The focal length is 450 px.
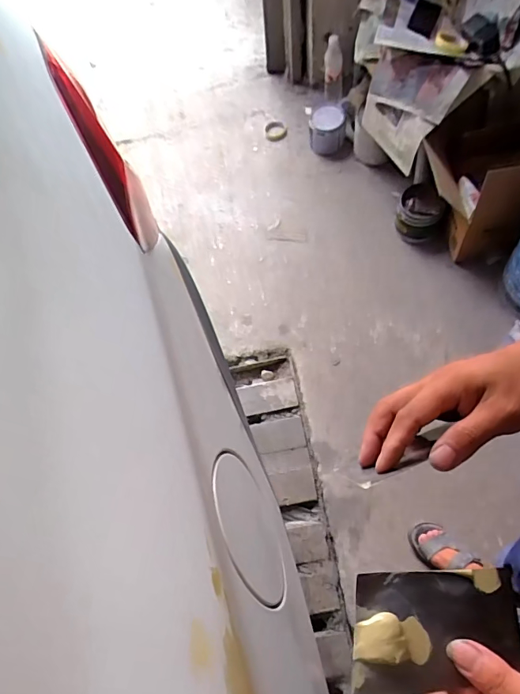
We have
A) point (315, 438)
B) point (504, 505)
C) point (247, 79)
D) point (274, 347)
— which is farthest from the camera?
point (247, 79)

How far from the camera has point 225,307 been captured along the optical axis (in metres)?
1.648

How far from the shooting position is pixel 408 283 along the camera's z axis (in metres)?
1.644

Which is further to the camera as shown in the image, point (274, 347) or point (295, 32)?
point (295, 32)

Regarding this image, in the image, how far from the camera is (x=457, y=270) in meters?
1.630

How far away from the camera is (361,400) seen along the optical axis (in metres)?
1.401

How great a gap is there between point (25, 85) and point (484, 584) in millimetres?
525

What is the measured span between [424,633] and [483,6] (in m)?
1.844

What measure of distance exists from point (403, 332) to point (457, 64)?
2.507 feet

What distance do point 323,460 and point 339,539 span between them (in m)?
0.238

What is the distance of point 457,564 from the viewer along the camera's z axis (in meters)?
1.050

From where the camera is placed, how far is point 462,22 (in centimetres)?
166.3

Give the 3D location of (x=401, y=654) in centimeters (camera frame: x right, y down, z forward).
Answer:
(8.6, 18.6, 23.1)

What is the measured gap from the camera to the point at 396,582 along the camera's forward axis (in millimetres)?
260

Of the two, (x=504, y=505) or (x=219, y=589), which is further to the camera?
(x=504, y=505)

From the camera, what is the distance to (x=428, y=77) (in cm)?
153.8

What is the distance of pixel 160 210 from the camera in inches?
77.02

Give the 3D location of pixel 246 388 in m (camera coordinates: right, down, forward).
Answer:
(-0.038, 0.157, 1.439)

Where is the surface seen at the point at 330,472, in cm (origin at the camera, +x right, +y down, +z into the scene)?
(21.3, 38.2, 125.7)

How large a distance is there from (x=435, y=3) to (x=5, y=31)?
173.0 centimetres

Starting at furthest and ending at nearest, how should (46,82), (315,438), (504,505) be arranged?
1. (315,438)
2. (504,505)
3. (46,82)

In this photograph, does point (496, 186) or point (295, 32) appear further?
point (295, 32)

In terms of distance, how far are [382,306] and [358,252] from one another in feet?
0.882
